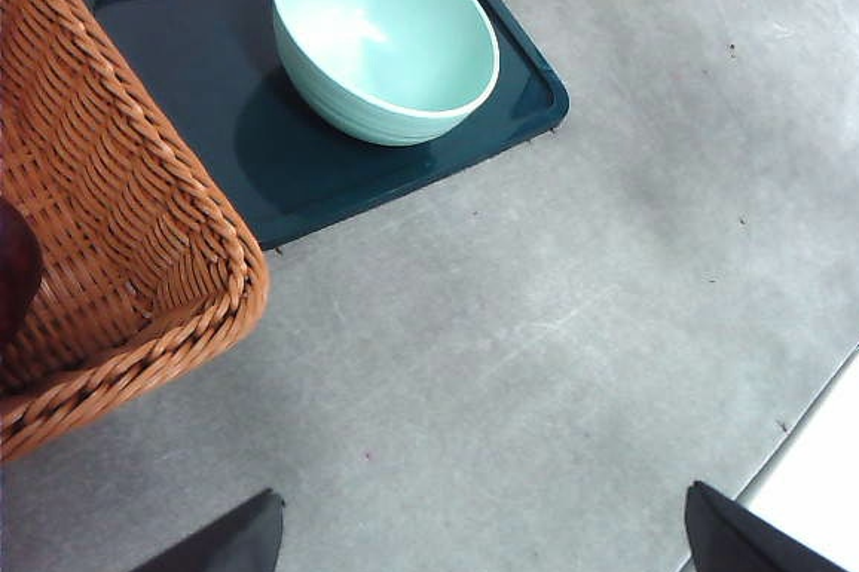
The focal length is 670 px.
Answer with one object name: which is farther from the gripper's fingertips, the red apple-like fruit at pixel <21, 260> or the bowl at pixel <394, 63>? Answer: the bowl
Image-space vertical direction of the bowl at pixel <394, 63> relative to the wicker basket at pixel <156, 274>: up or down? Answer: up
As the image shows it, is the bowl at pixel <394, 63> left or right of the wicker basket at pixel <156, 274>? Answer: right
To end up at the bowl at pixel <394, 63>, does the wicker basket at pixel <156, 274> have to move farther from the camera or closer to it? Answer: farther
